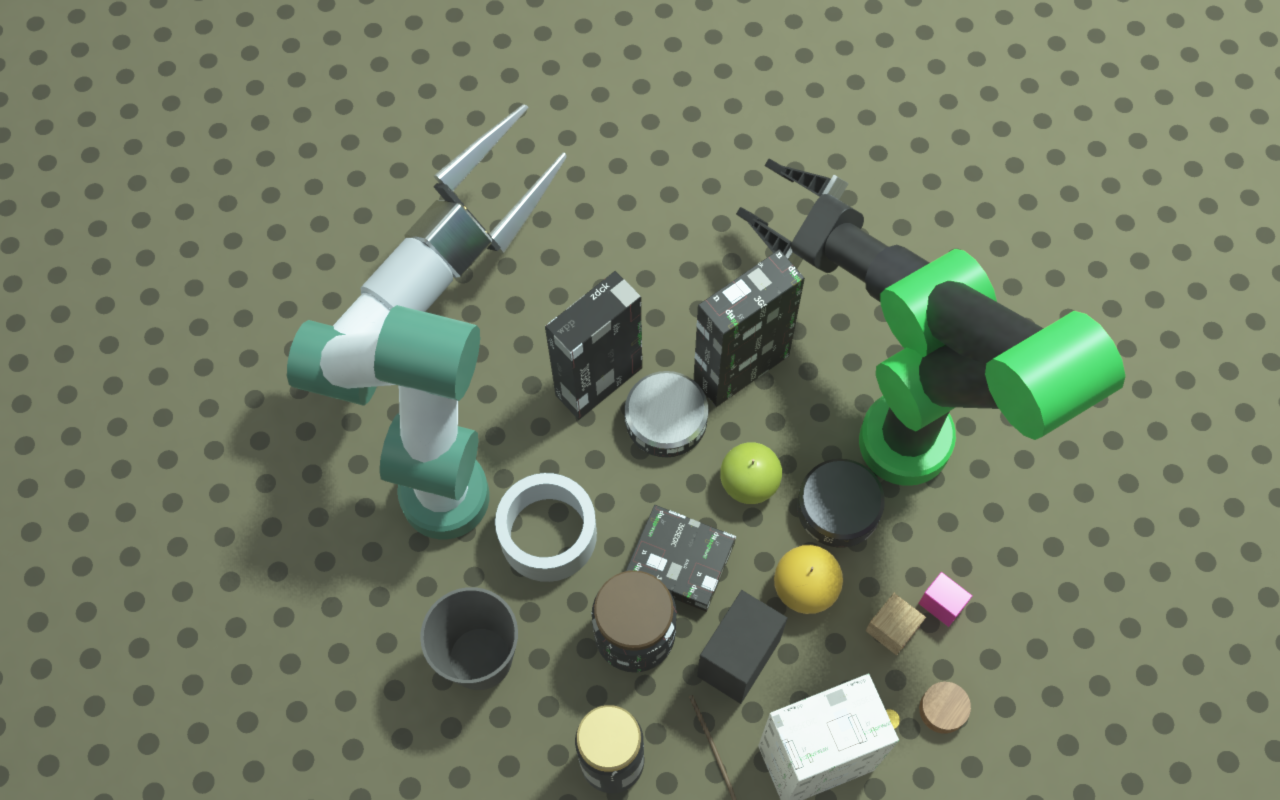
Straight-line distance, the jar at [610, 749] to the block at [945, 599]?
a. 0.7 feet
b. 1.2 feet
b
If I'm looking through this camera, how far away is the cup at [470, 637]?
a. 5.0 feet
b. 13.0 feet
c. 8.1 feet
a
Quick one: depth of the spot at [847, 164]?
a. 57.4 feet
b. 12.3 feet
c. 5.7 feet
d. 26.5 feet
c
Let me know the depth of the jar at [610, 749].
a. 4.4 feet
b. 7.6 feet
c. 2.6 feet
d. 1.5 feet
a
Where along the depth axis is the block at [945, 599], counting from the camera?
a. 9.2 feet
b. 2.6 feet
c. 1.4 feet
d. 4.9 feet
d
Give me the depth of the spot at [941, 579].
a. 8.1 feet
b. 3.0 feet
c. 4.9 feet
c
